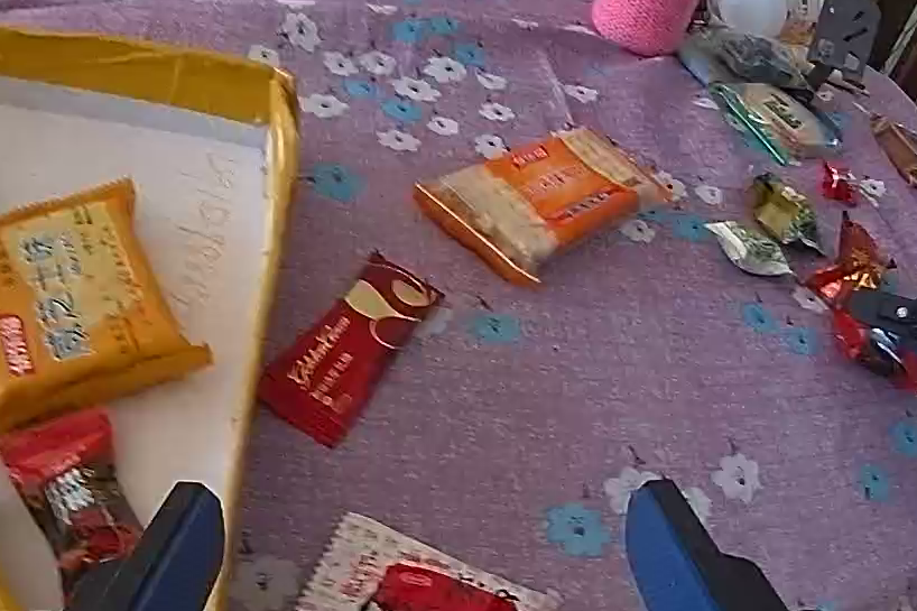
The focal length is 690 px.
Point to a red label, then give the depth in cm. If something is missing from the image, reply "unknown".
(429, 607), 18.5 cm
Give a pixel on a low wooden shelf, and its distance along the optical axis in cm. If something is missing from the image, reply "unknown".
unknown
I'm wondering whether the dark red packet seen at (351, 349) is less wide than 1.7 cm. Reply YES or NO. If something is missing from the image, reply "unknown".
NO
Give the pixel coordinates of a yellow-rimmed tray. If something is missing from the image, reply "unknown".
(279, 203)
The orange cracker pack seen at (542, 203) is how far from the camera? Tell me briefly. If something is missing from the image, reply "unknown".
About 31.4 cm.
